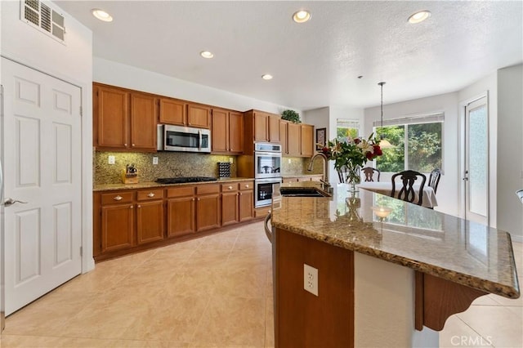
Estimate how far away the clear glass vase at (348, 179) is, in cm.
197.7
